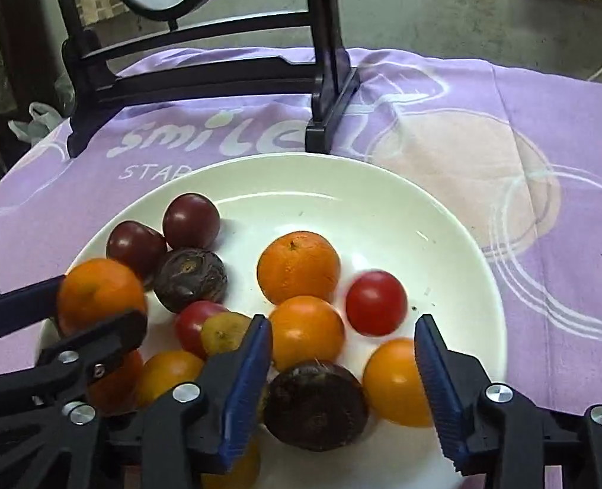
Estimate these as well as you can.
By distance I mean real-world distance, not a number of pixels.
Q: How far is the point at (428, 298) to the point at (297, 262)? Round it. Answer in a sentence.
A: The distance of the point at (428, 298) from the point at (297, 262) is about 7 centimetres.
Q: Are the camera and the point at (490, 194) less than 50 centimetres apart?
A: Yes
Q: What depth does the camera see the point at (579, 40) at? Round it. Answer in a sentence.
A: From the look of it, the point at (579, 40) is 61 centimetres from the camera.
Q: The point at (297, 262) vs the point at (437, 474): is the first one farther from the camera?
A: Yes
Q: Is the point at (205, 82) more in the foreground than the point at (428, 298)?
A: No
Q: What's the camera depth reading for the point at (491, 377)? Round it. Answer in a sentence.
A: The z-distance from the camera to the point at (491, 377) is 13 centimetres.
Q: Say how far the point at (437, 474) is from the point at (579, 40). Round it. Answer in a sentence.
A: The 3D distance between the point at (437, 474) and the point at (579, 40) comes to 100 centimetres.
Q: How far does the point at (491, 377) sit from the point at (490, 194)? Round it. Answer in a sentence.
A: The point at (490, 194) and the point at (491, 377) are 14 centimetres apart.
